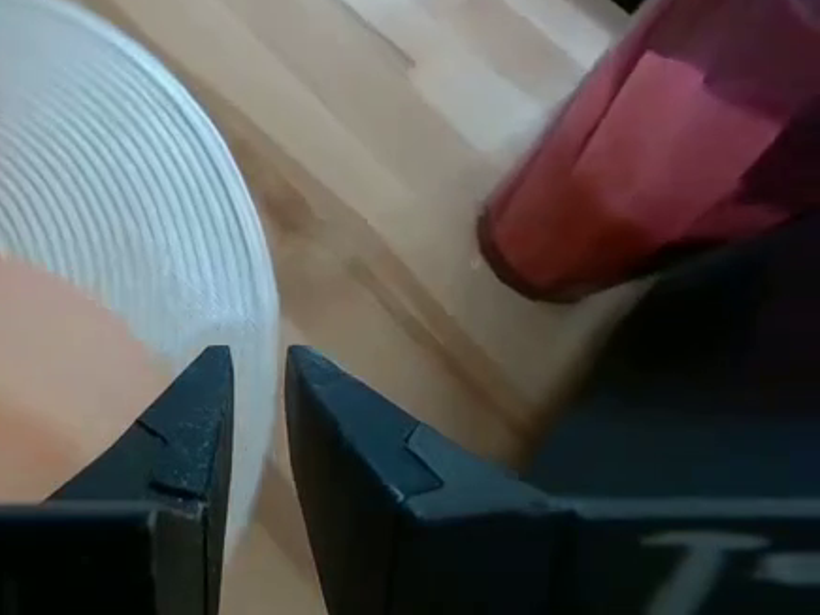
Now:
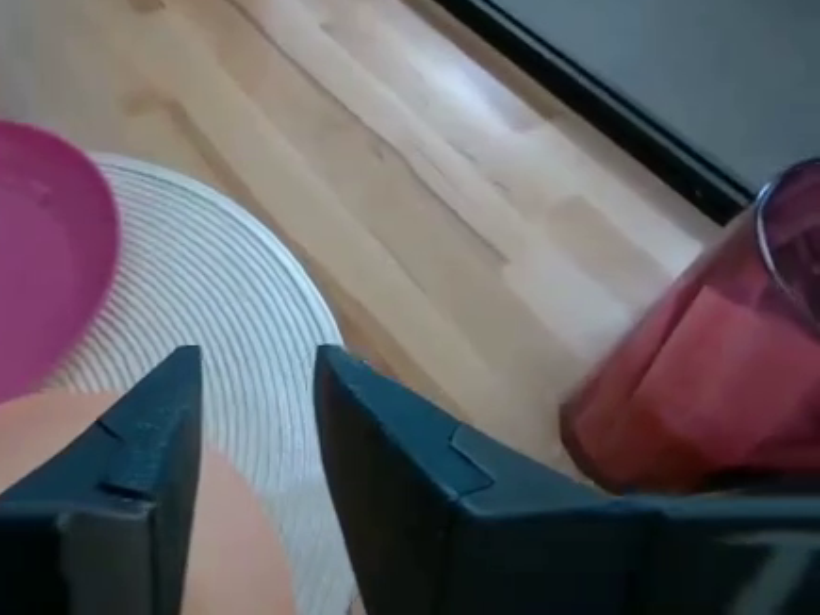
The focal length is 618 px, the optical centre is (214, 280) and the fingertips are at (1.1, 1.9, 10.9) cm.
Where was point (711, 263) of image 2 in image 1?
[656, 19]
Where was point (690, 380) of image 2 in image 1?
[632, 154]
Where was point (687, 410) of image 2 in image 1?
[629, 187]
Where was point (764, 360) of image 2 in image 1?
[712, 128]
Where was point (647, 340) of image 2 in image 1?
[583, 119]
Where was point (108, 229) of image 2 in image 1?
out of view
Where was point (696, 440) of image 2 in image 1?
[638, 216]
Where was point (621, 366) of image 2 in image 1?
[549, 157]
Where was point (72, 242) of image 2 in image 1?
out of view
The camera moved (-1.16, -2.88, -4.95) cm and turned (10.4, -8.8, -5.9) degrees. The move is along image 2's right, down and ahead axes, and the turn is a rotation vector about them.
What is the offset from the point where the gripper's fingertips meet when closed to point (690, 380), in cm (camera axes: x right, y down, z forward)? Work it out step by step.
In image 1: (632, 154)
Lens distortion: small
Corrected for the turn = (632, 154) rotated by (-10.4, 8.8, 5.9) degrees = (786, 313)
Parallax in x = 786 − 690 = 96 px
Pixels from centre = 786 − 214 = 572 px
Depth = (focal length × move right − pixels from centre × move ahead) ÷ parallax = (618 × (-1.16) − 572 × (-4.95)) ÷ 96 = (-716.88 − (-2831.4)) ÷ 96 = 2114.52 ÷ 96 = 22.0 cm
Right of the camera ≈ 17.2 cm
Down from the camera ≈ 3.6 cm
Offset = (right, down, depth) − fingertips = (17.2, 3.6, 22.0) − (1.1, 1.9, 10.9) = (16.1, 1.7, 11.1) cm
If I closed now, would that point be between the fingertips? no
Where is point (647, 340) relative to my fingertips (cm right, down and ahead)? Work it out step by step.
In image 1: (583, 119)
Lens distortion: small
Corrected for the turn = (583, 119) rotated by (-10.4, 8.8, 5.9) degrees = (724, 270)
Parallax in x = 724 − 647 = 77 px
Pixels from centre = 724 − 214 = 510 px
Depth = (focal length × move right − pixels from centre × move ahead) ÷ parallax = (618 × (-1.16) − 510 × (-4.95)) ÷ 77 = (-716.88 − (-2524.5)) ÷ 77 = 1807.62 ÷ 77 = 23.5 cm
Right of the camera ≈ 16.7 cm
Down from the camera ≈ 2.3 cm
Offset = (right, down, depth) − fingertips = (16.7, 2.3, 23.5) − (1.1, 1.9, 10.9) = (15.6, 0.4, 12.6) cm
If I closed now, would that point be between the fingertips? no
